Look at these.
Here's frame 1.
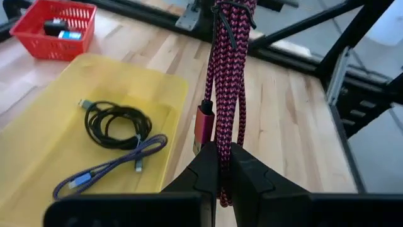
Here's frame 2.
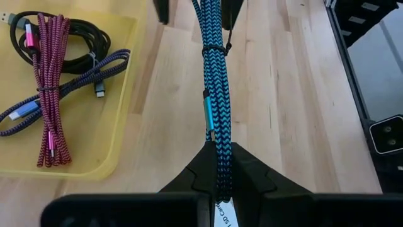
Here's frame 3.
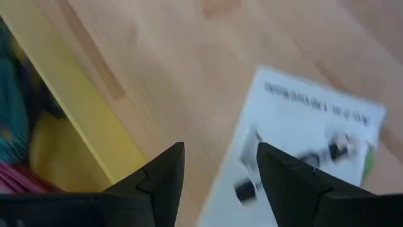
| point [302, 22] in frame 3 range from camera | 0.169 m |
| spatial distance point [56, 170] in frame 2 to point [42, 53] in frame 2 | 0.131 m |
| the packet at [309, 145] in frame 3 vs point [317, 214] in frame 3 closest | point [317, 214] in frame 3 |
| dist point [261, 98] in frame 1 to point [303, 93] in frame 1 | 0.138 m |
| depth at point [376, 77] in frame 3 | 0.164 m |
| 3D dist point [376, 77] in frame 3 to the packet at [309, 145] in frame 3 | 0.082 m |
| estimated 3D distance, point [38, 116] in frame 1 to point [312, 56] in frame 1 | 0.659 m |
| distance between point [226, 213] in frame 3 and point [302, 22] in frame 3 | 0.165 m |
